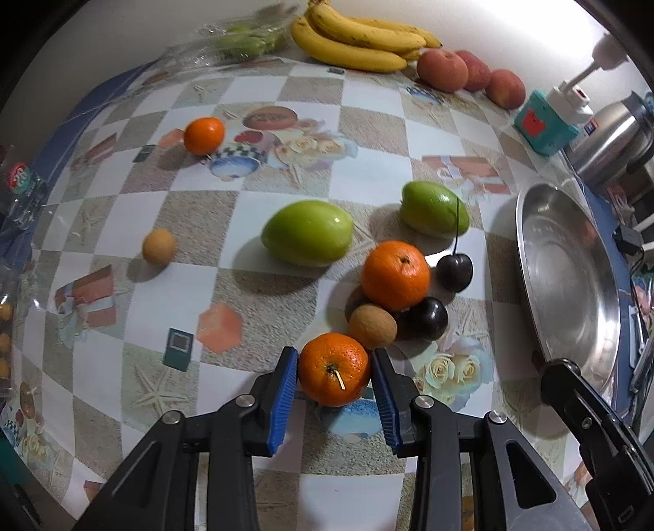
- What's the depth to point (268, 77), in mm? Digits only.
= 210
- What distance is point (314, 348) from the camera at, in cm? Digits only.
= 11.7
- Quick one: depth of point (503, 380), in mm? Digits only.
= 145
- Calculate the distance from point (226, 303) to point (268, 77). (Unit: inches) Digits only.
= 10.4
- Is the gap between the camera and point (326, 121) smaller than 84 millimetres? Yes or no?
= No.
